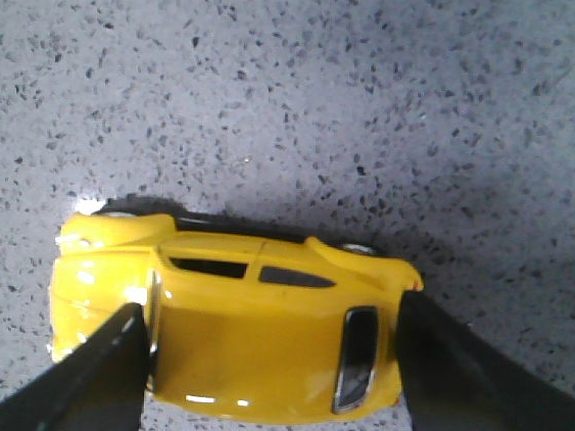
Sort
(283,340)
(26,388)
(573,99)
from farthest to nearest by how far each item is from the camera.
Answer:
(573,99) > (283,340) > (26,388)

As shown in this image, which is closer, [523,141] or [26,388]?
[26,388]

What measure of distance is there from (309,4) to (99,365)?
10.8 cm

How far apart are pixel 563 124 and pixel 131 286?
12.3 cm

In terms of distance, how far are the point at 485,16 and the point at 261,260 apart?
0.09m

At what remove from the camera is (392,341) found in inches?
4.82

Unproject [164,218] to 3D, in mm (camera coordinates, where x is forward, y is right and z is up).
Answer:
(139, -34, -1)

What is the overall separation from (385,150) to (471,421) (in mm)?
82

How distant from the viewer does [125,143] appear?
5.87 inches

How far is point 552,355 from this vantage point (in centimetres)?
15.1

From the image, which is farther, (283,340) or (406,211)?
(406,211)

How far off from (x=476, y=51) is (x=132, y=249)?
0.11 m

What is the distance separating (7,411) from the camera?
7.3 centimetres

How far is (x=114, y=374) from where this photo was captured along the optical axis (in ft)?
0.30

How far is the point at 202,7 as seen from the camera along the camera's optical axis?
0.468 ft

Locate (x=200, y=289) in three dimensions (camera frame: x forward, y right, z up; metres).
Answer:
(0.116, -0.020, -0.017)

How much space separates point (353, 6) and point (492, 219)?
0.236 feet

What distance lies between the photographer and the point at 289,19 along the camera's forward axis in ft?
0.47

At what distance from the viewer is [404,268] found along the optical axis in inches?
5.15

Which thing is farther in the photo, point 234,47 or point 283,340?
point 234,47

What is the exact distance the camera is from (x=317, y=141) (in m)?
0.15

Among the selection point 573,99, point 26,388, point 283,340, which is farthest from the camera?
point 573,99

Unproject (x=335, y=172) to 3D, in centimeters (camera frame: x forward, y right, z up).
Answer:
(14.7, 1.4, 1.3)
